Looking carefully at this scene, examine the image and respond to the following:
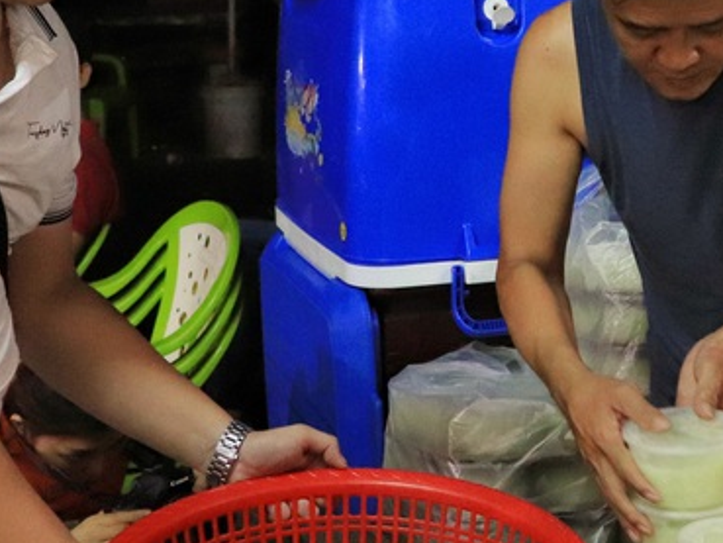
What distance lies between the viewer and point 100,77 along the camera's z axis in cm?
413

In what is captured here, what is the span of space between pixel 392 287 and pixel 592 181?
464mm

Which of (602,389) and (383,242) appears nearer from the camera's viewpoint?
(602,389)

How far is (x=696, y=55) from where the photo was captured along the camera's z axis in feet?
5.38

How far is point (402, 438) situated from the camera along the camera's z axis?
279cm

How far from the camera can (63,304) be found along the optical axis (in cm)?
172

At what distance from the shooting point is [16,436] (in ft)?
9.91

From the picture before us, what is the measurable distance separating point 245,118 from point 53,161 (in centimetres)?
271

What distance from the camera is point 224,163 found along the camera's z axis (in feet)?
14.0

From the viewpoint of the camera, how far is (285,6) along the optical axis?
3226 millimetres

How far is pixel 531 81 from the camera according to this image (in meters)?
1.90

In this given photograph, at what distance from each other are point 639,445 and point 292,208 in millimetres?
1906

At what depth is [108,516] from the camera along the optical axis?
8.95 ft

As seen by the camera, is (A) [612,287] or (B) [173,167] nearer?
(A) [612,287]

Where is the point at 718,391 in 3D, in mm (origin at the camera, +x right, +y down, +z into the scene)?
(398, 135, 1594)

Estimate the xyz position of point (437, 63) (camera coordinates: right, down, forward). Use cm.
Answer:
(15, -41, 282)

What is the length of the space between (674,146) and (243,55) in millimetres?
2553

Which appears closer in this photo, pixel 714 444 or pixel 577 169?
pixel 714 444

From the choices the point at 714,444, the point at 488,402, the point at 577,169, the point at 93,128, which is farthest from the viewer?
the point at 93,128

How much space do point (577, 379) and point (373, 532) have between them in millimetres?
299

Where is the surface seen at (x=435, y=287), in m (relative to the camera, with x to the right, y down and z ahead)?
(0.15, 0.03, 2.96)

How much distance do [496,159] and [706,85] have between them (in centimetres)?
114

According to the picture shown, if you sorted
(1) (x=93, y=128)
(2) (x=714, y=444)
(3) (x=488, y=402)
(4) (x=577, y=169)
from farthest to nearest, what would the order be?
(1) (x=93, y=128)
(3) (x=488, y=402)
(4) (x=577, y=169)
(2) (x=714, y=444)
